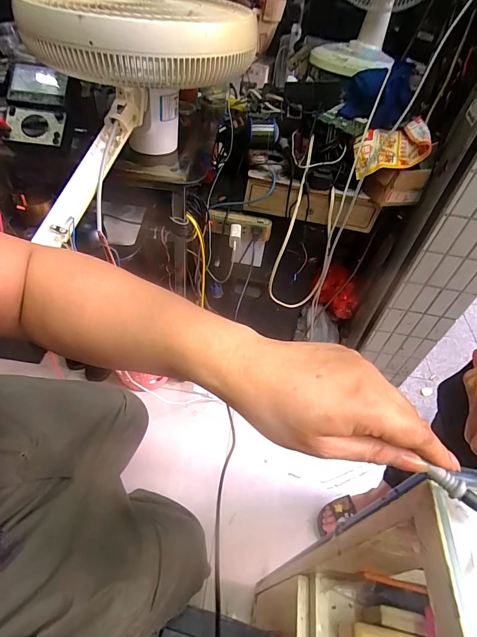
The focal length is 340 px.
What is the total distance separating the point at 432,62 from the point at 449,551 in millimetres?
852

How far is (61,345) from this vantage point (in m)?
0.317

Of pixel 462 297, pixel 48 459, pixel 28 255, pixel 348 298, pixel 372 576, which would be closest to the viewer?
pixel 28 255

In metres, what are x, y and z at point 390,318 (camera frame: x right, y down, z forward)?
(0.478, 0.001, 1.082)

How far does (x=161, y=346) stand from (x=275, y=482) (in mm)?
990

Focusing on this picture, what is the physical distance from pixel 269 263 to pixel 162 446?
70.3 cm

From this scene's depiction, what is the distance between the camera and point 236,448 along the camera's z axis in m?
1.121

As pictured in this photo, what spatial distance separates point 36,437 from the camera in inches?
20.71

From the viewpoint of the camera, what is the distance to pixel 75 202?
24.86 inches

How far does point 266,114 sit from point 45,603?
1.108 m

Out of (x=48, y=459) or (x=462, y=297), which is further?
(x=462, y=297)

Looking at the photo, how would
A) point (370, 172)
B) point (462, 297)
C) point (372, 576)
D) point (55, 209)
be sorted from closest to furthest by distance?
point (372, 576) < point (55, 209) < point (370, 172) < point (462, 297)

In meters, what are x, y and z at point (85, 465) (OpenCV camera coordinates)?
(-0.244, 0.235, 0.550)

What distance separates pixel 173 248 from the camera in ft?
2.804

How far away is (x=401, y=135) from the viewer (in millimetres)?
805

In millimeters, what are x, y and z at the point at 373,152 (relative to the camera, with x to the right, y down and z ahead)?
(312, -383, 795)

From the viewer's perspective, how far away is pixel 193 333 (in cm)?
25.5

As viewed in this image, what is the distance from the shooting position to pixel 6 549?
0.397 metres

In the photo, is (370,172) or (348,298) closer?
(370,172)

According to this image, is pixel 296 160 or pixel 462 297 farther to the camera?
pixel 462 297

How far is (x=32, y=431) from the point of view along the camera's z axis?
1.740 feet

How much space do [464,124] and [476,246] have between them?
29.9 centimetres

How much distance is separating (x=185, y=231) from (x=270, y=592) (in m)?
0.878
